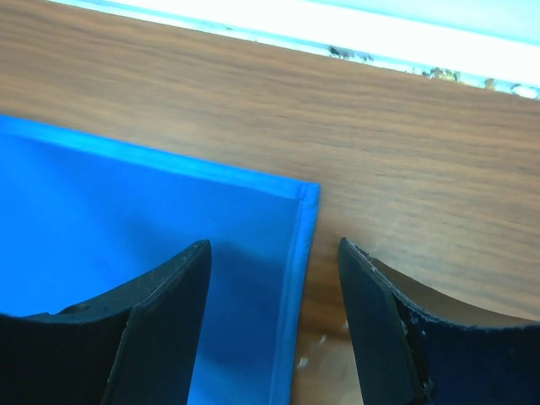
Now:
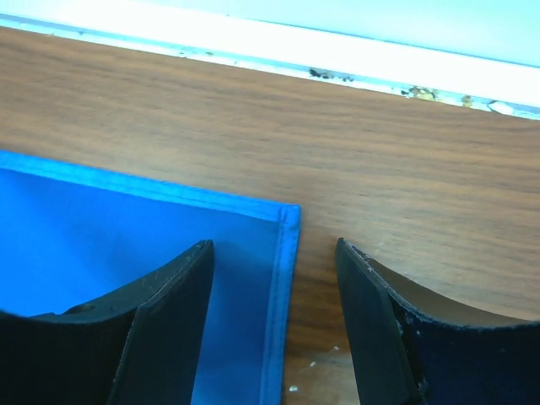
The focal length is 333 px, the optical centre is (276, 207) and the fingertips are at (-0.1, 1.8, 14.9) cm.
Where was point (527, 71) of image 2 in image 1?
out of view
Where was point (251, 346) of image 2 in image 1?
[265, 327]
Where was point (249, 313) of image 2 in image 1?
[264, 289]
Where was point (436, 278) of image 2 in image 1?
[449, 260]
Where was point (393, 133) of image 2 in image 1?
[413, 114]
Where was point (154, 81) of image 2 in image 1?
[174, 54]
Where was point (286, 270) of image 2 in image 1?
[302, 248]
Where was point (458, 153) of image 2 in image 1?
[478, 135]
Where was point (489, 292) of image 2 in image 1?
[503, 276]
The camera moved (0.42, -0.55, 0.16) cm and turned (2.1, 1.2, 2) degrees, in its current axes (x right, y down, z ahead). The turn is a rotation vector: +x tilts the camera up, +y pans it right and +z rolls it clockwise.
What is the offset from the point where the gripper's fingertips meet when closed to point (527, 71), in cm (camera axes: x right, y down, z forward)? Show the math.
Match in image 1: out of view, so can't triangulate
Depth by eye: about 17.5 cm
Right of the camera: about 13.4 cm
Down from the camera: about -7.3 cm
From the fingertips = (right, down, depth) - fingertips = (13.4, -7.3, 17.5) - (-0.1, 1.8, 14.9) = (13.5, -9.1, 2.6) cm
If I closed now, would that point be between the fingertips? no
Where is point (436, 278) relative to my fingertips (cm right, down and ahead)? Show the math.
Match in image 1: (449, 260)
Lens distortion: small
With the camera's turn undone = (449, 260) rotated by (-2.1, -1.2, -2) degrees = (443, 266)
Shift in y = 266 - 278 = -12 px
Pixels from centre = 266 - 207 = 59 px
Depth = (focal length * move down - pixels from centre * move ahead) / shift = (333 * (-0.55) - 59 * 0.16) / (-12) = (-183.15 - 9.44) / (-12) = -192.59 / (-12) = 16.0 cm
Right of the camera = (x - centre x) * depth / focal length = (436 - 276) * 16.0 / 333 = 7.7 cm
Down from the camera = (y - centre y) * depth / focal length = (278 - 207) * 16.0 / 333 = 3.4 cm
From the fingertips = (right, down, depth) - fingertips = (7.7, 3.4, 16.0) - (-0.1, 1.8, 14.9) = (7.8, 1.6, 1.1) cm
If I closed now, would that point be between the fingertips? no
